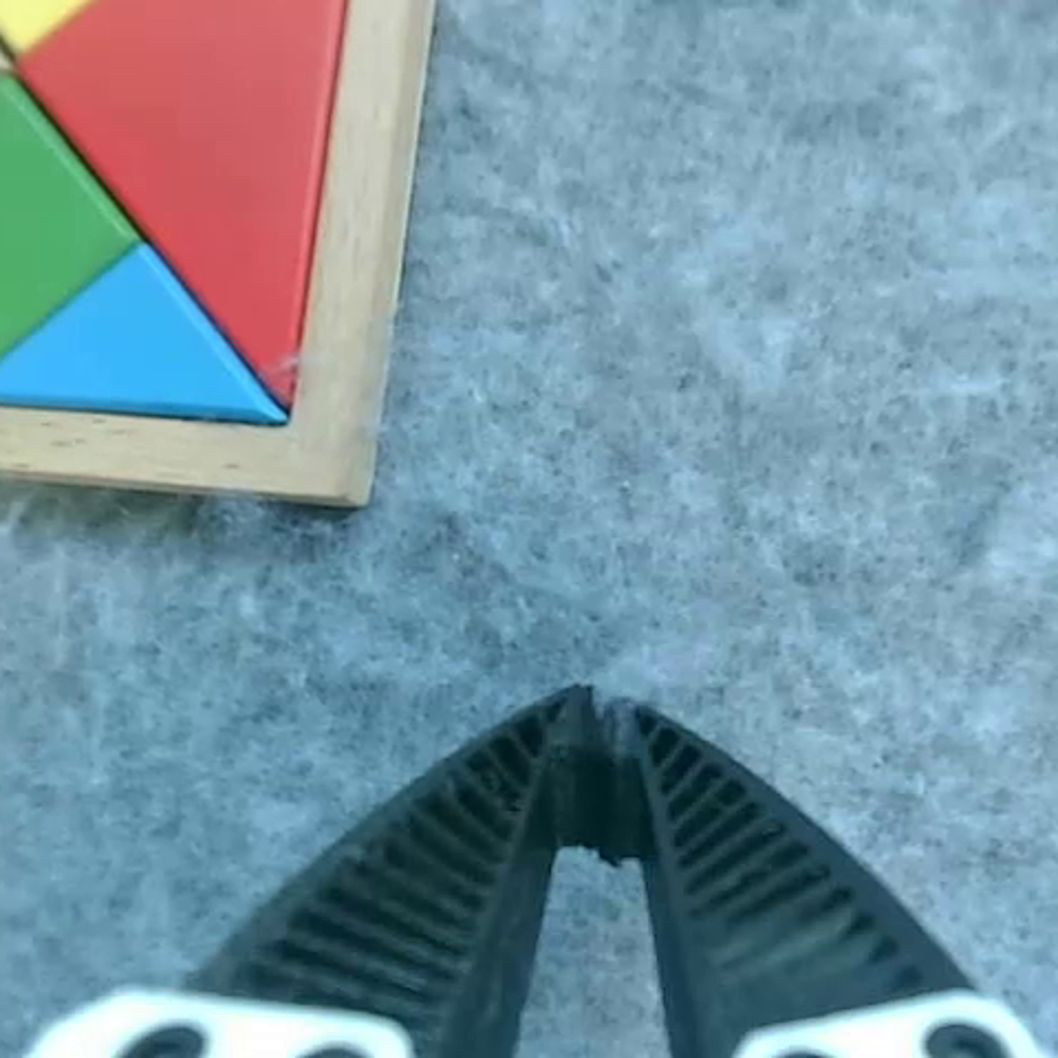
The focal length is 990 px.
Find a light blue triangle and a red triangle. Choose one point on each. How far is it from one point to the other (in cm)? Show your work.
Light blue triangle: pixel (133, 347), depth ≈ 13.7 cm
Red triangle: pixel (190, 100), depth ≈ 14.2 cm
Gap across the image ≈ 3.6 cm
Depth gap = 14.2 − 13.7 = 0.5 cm
Distance = √(gap across the image² + depth gap²) = √(3.6² + 0.5²) = 3.6 cm
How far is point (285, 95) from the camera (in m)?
0.142
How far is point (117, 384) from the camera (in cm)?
13.7
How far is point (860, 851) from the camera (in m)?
0.131
